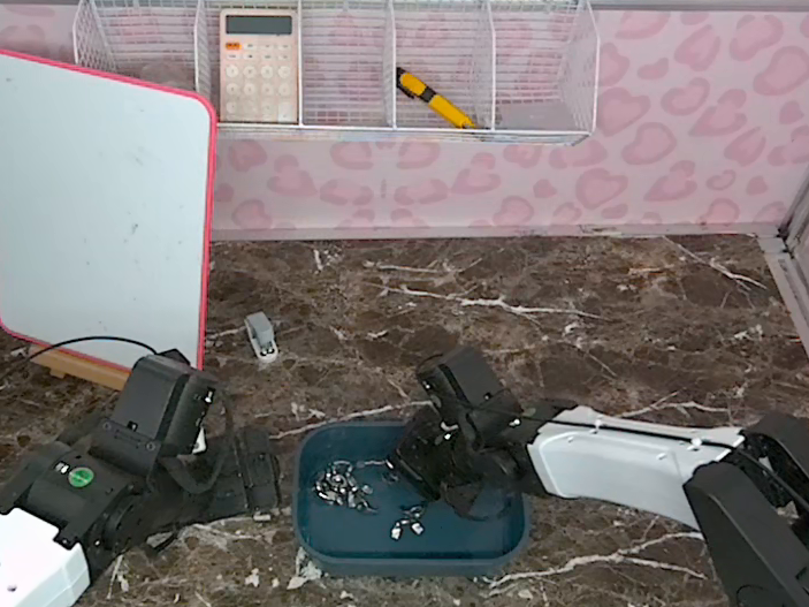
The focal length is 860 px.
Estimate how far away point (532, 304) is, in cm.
115.6
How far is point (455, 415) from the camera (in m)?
0.796
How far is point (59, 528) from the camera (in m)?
0.516
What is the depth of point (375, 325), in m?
1.133
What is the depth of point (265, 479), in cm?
71.4
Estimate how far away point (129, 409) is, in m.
0.599
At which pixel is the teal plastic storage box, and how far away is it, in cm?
(357, 511), 95.7 cm
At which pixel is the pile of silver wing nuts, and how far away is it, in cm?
(336, 484), 97.3 cm
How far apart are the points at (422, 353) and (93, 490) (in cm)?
62.3
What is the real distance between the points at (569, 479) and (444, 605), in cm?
28.6
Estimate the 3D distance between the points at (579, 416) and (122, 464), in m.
0.362
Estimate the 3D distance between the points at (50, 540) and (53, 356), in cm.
55.0
